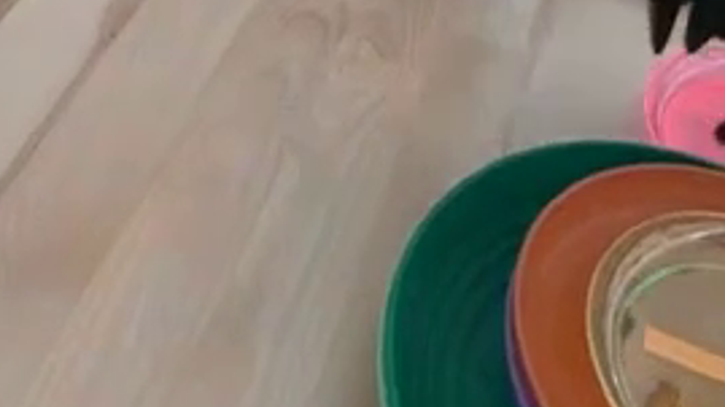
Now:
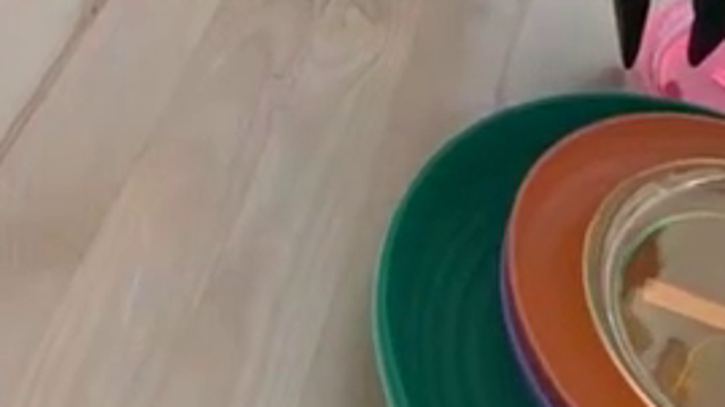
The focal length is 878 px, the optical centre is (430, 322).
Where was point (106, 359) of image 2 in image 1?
[109, 381]
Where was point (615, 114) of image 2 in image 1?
[625, 163]
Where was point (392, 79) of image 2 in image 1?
[403, 116]
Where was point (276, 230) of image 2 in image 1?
[283, 260]
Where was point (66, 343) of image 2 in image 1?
[70, 363]
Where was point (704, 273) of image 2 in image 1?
[704, 324]
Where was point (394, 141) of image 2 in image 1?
[404, 177]
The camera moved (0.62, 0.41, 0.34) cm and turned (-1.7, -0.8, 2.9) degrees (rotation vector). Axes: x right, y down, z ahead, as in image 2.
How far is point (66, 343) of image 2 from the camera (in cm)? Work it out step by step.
Match in image 1: (70, 363)
Lens distortion: small
Without the rotation = (70, 363) rotated by (1.7, 0.8, -2.9) degrees = (87, 354)
Disparity in x = 87 - 66 = 21 px
Pixels from centre = 87 - 430 = -343 px
Depth = (focal length * move right - pixels from centre * move ahead) / disparity = (878 * 0.62 - (-343) * 0.34) / 21 = (544.36 - (-116.62)) / 21 = 660.98 / 21 = 31.5 cm
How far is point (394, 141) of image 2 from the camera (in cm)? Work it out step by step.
Match in image 1: (404, 177)
Lens distortion: small
Without the rotation = (404, 177) rotated by (1.7, 0.8, -2.9) degrees = (408, 151)
Disparity in x = 408 - 394 = 14 px
Pixels from centre = 408 - 430 = -22 px
Depth = (focal length * move right - pixels from centre * move ahead) / disparity = (878 * 0.62 - (-22) * 0.34) / 14 = (544.36 - (-7.48)) / 14 = 551.84 / 14 = 39.4 cm
